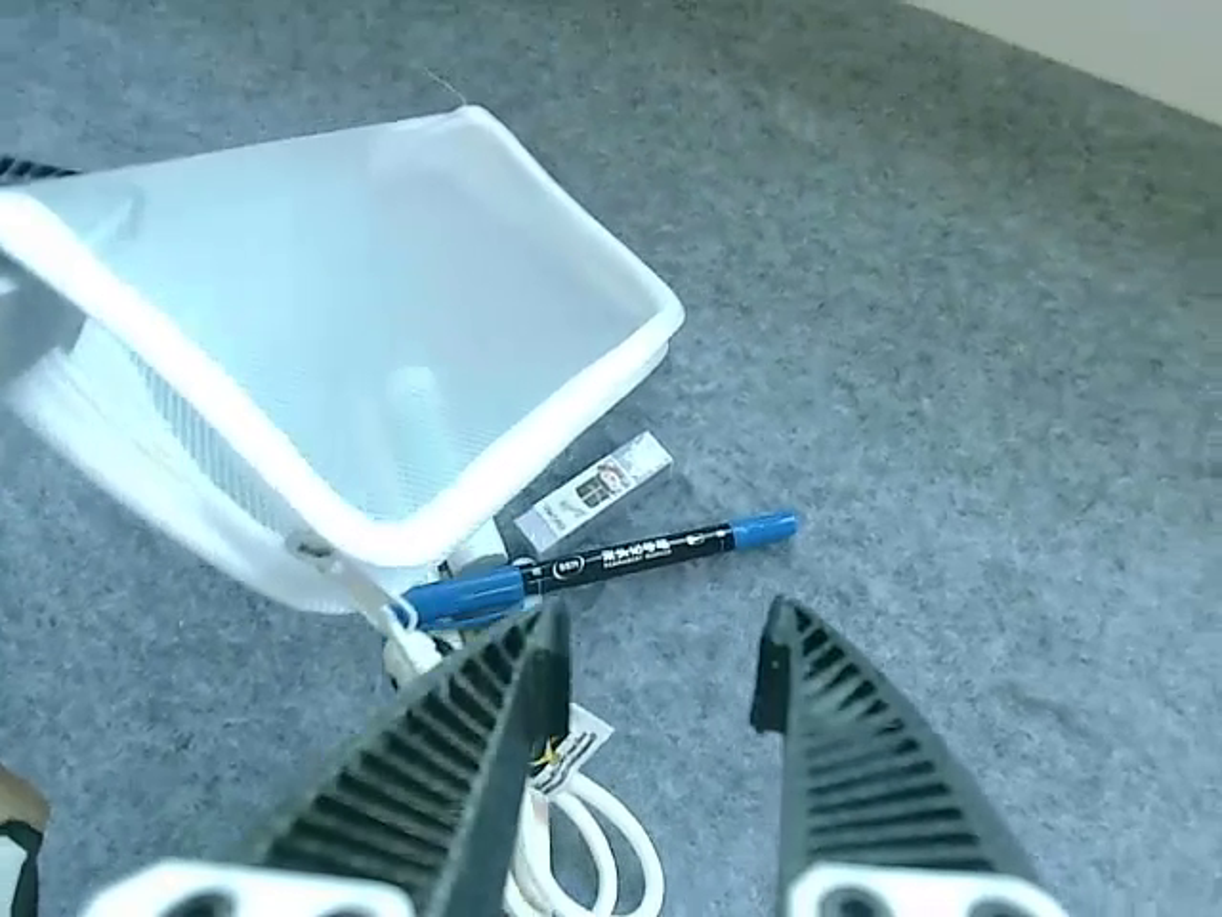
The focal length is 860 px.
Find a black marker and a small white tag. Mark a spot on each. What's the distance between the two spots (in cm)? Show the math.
Black marker: pixel (659, 551), depth ≈ 29.5 cm
Small white tag: pixel (594, 488), depth ≈ 30.3 cm
Gap across the image ≈ 3.1 cm
Depth gap = 30.3 - 29.5 = 0.8 cm
Total distance = √(gap across the image² + depth gap²) = √(3.1² + 0.8²) = 3.2 cm
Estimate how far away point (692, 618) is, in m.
0.299
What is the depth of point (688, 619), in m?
0.298
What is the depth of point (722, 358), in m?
0.348
